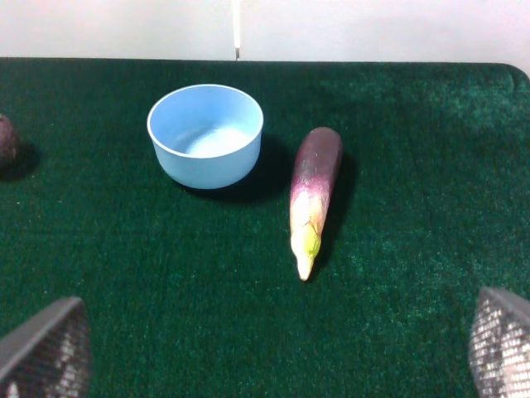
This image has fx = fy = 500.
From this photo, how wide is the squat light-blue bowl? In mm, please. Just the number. 106
